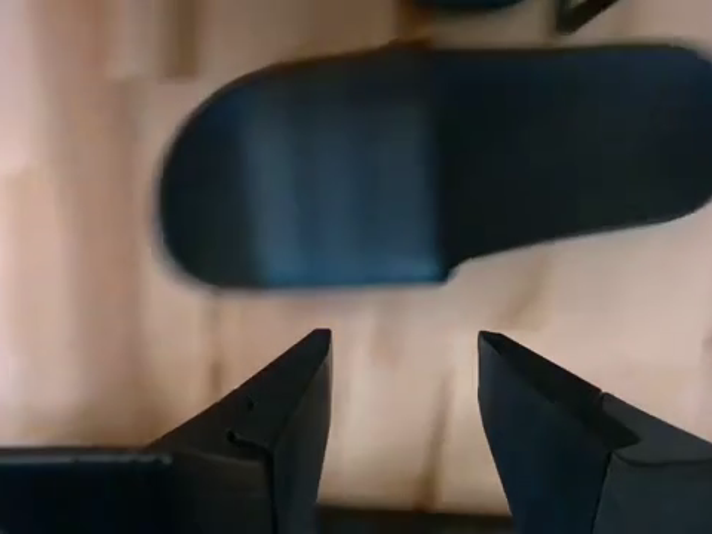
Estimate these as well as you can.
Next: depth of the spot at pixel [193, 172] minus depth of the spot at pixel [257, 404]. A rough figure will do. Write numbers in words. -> fifteen centimetres
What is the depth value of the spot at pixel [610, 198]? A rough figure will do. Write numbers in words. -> twenty-two centimetres
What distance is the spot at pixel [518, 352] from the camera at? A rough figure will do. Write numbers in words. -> nine centimetres
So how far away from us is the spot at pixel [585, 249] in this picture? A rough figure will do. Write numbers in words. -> twenty-five centimetres
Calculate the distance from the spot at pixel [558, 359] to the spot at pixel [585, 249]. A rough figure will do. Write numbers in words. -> six centimetres
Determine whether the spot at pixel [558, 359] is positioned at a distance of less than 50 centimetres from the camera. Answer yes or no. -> yes
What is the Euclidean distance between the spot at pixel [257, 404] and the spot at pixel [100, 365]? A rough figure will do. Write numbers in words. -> twenty-four centimetres
